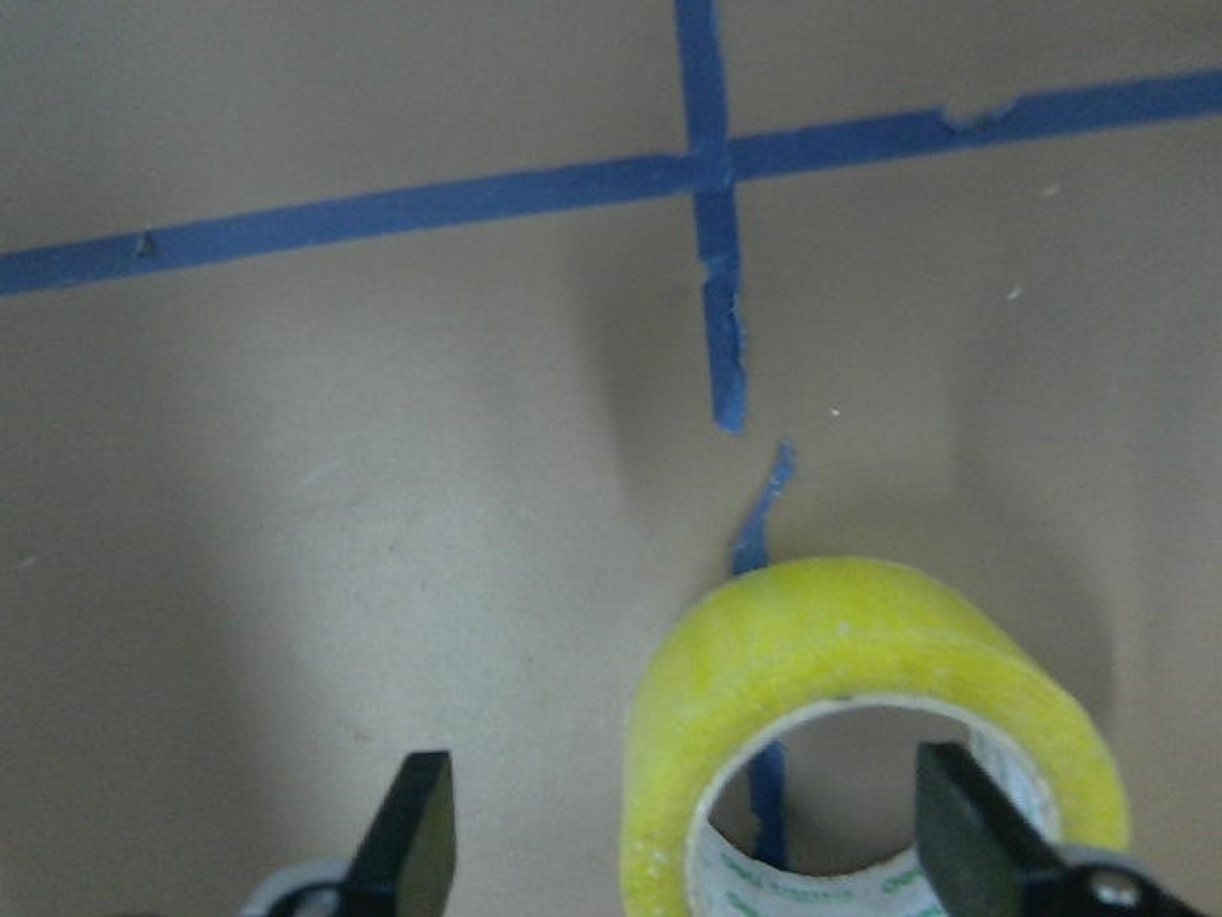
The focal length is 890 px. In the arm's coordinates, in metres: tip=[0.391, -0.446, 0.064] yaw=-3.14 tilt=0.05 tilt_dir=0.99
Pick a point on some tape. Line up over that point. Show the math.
Tape: at (799, 640)
Spot straight below the gripper: (673, 696)
Gap right in the picture: about 0.026 m
Gap up in the picture: about 0.015 m
Picture right, in the arm's axes = (cos(yaw), sin(yaw)) = (cos(-3.14), sin(-3.14)) = (-1.000, -0.002)
Picture up, in the arm's axes = (-sin(yaw), cos(yaw)) = (0.002, -1.000)
Move = gap right * picture right + gap up * picture up = 0.026 * (-1.000, -0.002) + 0.015 * (0.002, -1.000) = (-0.026, -0.015) m
Goal = tip + move = (0.391, -0.446) + (-0.026, -0.015) = (0.365, -0.461) m
Length of the move = sqrt((-0.026)^2 + (-0.015)^2) = 0.030 m
Lined up before the move (within 0.02 m)? 0.030 >= 0.02, so no
